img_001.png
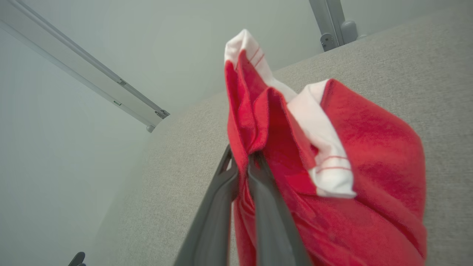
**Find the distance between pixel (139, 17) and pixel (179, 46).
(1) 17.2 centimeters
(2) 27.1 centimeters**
1

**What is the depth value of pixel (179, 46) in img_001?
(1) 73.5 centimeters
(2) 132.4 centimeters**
1

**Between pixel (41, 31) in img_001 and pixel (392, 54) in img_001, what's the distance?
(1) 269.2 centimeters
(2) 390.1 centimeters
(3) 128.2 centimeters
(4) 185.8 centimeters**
3

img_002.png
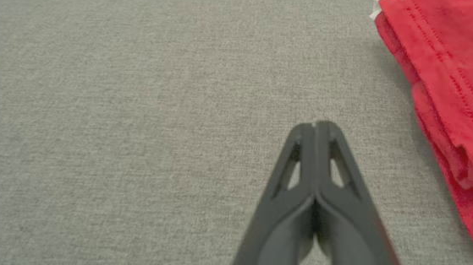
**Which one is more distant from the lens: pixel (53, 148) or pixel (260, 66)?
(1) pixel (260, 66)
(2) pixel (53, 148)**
1

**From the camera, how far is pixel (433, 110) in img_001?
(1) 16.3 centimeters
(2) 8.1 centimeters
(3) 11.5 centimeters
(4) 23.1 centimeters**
1

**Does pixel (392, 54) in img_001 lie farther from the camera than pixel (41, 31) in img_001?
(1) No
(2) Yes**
1

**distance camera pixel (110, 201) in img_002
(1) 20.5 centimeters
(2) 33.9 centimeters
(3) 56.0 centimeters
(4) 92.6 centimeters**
1

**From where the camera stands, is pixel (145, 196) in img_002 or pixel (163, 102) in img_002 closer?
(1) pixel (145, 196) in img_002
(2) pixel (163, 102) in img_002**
1

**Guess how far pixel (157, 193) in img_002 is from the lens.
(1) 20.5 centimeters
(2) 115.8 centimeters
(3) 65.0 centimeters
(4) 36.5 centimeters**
1

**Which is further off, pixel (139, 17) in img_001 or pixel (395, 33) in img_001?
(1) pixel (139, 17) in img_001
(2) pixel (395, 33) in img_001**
1

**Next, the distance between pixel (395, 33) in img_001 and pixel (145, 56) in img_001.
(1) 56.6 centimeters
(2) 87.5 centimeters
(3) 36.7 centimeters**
2

